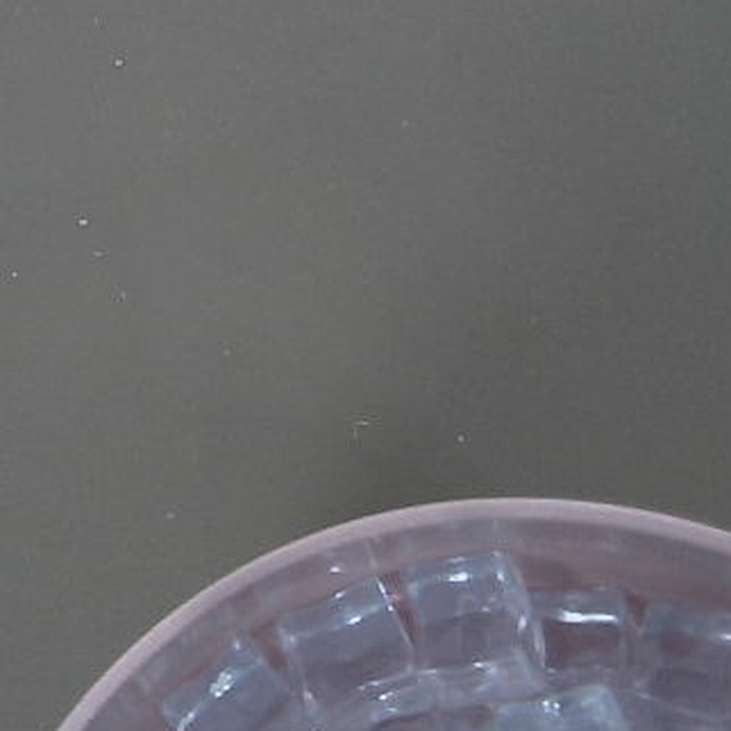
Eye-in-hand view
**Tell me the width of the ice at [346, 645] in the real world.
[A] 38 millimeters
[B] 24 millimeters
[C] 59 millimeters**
B

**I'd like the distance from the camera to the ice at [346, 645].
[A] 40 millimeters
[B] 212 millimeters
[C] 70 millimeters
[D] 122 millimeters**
B

